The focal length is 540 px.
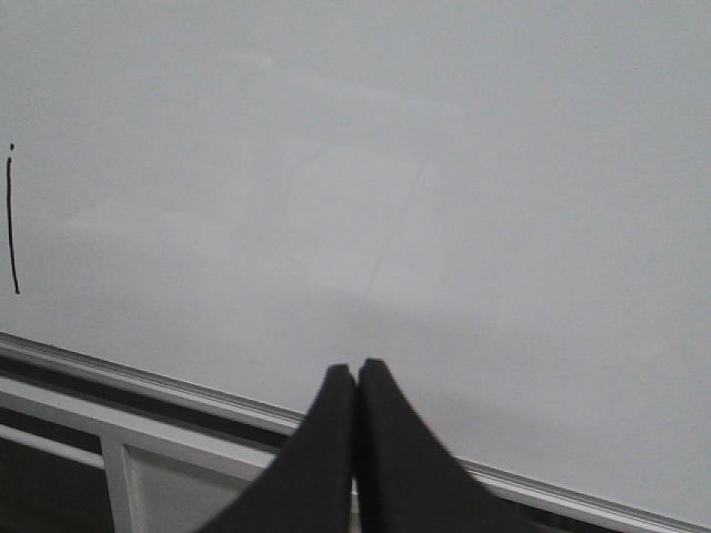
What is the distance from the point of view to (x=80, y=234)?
0.35 meters

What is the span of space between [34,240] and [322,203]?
7.96 inches

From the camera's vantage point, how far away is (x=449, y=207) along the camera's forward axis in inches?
11.04

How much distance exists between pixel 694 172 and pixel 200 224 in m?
0.26

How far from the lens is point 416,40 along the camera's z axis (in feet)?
0.83

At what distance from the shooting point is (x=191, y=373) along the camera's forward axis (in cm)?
37.0

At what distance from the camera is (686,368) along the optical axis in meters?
0.28

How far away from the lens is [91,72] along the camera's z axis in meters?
0.30

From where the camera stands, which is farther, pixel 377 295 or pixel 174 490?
pixel 174 490

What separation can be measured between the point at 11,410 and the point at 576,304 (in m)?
0.44

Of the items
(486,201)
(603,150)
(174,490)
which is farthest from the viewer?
(174,490)

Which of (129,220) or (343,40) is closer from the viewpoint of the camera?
(343,40)

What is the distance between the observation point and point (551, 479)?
327 mm

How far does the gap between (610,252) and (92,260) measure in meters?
0.31

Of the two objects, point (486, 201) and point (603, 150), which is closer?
point (603, 150)

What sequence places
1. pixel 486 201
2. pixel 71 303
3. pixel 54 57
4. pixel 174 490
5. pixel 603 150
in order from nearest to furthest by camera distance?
pixel 603 150, pixel 486 201, pixel 54 57, pixel 71 303, pixel 174 490

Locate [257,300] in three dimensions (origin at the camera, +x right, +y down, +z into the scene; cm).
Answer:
(-6.3, 2.8, 33.2)

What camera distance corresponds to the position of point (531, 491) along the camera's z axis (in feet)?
1.08

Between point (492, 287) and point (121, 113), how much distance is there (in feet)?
0.74

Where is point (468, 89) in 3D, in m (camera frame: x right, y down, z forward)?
(0.051, -0.078, 0.257)

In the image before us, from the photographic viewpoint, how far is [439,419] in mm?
332

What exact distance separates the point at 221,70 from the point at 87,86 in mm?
83

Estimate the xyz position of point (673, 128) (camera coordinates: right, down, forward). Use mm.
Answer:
(139, -56, 243)
